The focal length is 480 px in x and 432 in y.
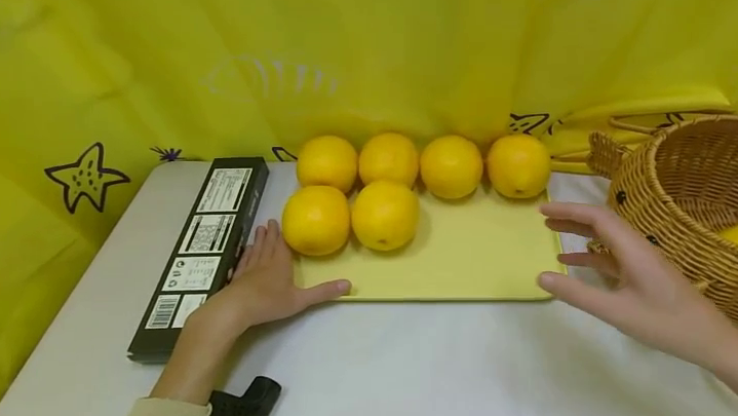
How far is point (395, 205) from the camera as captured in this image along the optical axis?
524mm

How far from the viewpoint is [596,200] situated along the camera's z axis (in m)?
0.564

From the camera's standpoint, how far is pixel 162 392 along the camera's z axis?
42.5 centimetres

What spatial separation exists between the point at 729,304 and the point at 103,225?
2.296 ft

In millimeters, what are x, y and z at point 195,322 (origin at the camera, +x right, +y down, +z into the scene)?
(-149, 110, 455)

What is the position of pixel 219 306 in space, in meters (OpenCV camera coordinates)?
(-0.133, 0.097, 0.466)

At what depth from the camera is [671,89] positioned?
0.515m

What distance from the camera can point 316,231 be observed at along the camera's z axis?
1.731ft

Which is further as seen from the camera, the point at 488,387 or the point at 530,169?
the point at 530,169

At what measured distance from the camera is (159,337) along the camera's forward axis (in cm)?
50.3

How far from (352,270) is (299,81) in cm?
23.7

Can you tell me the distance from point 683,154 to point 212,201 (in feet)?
1.845

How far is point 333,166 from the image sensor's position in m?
0.581

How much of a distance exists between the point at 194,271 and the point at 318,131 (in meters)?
0.228

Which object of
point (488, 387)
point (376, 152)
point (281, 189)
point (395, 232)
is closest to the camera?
point (488, 387)

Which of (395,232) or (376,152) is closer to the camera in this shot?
(395,232)

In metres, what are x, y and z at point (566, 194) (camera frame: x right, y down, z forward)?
(0.247, -0.017, 0.581)

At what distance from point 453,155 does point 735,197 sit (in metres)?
0.341

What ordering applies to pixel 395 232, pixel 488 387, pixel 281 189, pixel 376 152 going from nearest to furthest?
pixel 488 387, pixel 395 232, pixel 376 152, pixel 281 189

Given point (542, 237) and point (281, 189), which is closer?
point (542, 237)

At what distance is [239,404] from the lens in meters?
0.442

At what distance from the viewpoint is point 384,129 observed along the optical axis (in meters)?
0.589

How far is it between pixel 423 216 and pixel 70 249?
40.7 centimetres
